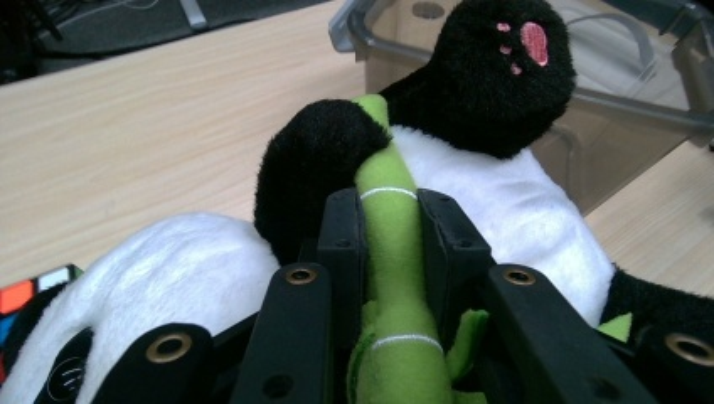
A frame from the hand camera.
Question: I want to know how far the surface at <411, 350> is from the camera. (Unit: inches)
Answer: 3.0 in.

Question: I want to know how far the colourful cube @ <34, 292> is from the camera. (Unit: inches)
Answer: 7.8 in.

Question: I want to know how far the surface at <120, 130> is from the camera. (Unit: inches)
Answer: 13.8 in.

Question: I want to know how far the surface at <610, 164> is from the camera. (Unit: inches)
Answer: 9.4 in.

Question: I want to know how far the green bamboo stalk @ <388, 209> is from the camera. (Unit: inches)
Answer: 4.0 in.

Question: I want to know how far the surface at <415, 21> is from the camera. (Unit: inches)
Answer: 13.5 in.

